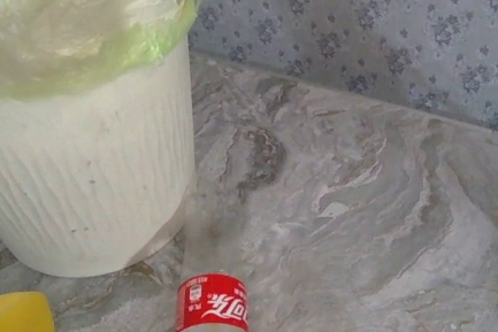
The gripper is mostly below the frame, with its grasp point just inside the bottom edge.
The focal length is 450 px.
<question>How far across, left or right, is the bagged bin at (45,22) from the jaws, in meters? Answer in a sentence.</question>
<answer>Centering the tool tip on the bagged bin at (45,22) calls for a sideways translation of 0.133 m left.</answer>
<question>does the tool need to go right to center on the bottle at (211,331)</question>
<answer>No</answer>
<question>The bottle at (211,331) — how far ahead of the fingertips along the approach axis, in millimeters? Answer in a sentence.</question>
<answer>Along where the gripper points, the separation between its tips and the bottle at (211,331) is 186 mm.</answer>
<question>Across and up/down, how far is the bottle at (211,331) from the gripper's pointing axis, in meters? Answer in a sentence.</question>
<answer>In the gripper frame, pointing the fingers straight at the bottle at (211,331) calls for a shift of 0.049 m left and 0.209 m down.</answer>
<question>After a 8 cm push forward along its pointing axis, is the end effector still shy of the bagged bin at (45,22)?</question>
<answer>Yes</answer>
